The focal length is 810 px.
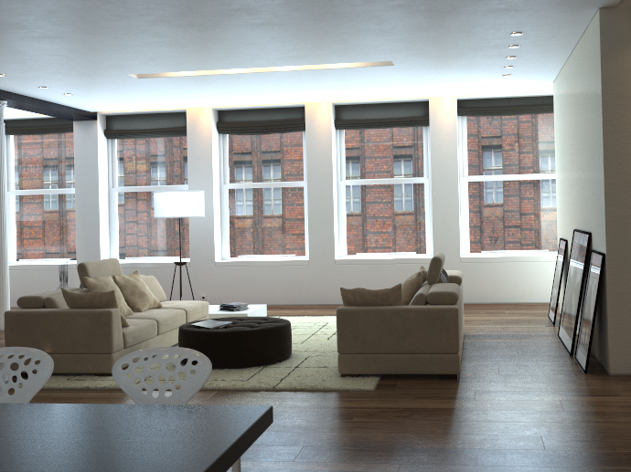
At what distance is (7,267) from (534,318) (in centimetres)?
664

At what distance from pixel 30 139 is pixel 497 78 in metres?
7.66

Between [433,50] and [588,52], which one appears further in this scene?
[433,50]

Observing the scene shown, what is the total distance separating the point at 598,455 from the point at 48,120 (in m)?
10.9

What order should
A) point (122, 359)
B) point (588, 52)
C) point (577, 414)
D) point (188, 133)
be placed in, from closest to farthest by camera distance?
point (122, 359) < point (577, 414) < point (588, 52) < point (188, 133)

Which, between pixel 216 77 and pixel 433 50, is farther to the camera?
pixel 216 77

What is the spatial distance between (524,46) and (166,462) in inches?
265

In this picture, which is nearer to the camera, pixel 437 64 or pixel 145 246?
pixel 437 64

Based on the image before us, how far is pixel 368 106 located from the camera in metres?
12.1

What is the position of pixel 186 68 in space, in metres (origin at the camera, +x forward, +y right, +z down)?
(8.92, -1.42, -1.84)

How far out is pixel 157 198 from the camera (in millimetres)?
11275

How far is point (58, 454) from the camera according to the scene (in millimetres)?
2342

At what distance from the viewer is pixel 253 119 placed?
491 inches

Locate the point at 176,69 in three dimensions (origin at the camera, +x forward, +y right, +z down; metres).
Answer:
(8.97, -1.52, -1.84)

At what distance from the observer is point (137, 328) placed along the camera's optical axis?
764cm

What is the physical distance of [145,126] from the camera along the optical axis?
12.8 m

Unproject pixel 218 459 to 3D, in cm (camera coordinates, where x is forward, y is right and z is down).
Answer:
(224, -26, 60)

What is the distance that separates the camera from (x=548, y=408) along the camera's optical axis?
553 centimetres

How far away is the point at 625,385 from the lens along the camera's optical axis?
6126 millimetres

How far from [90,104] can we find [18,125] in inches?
88.2

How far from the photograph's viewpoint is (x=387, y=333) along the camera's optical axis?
261 inches

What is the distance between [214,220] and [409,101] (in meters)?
3.44

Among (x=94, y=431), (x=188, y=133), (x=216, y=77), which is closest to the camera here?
(x=94, y=431)
